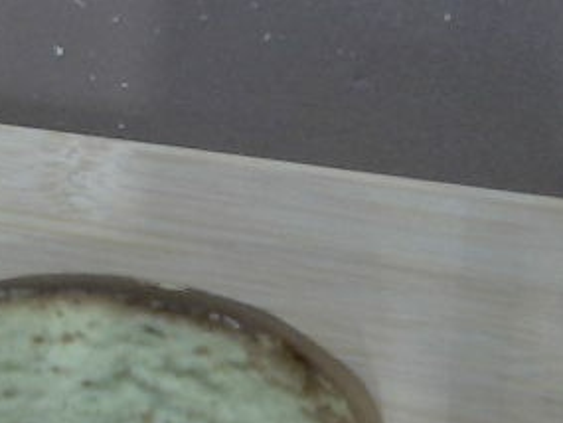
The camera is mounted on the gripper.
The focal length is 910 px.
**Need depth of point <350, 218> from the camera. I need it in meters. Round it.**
0.17 m

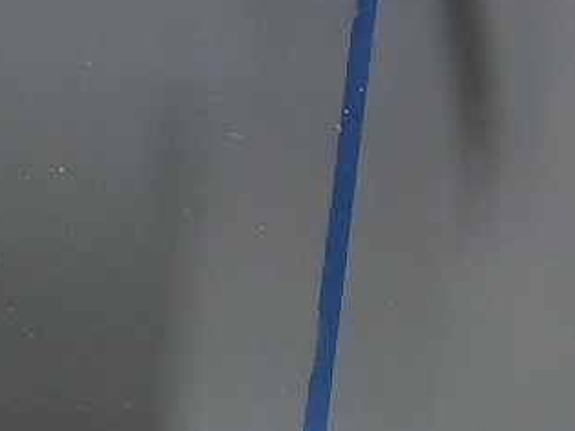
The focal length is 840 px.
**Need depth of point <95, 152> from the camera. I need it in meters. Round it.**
0.38 m

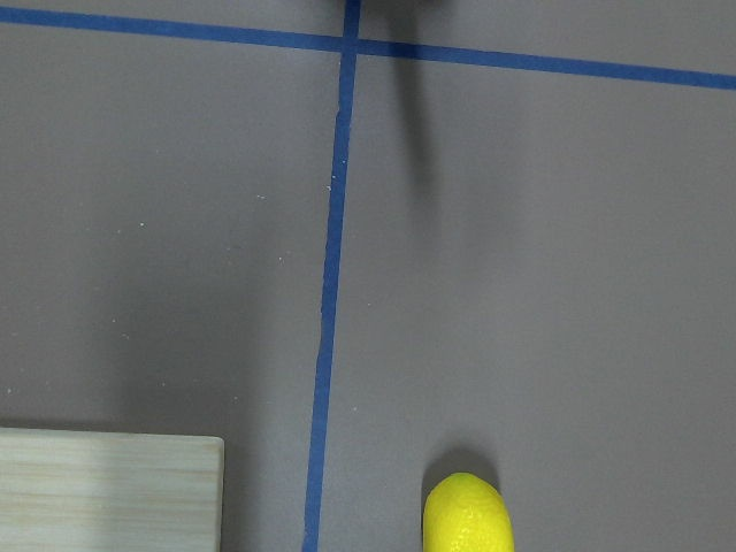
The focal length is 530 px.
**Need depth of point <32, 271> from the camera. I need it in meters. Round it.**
0.34 m

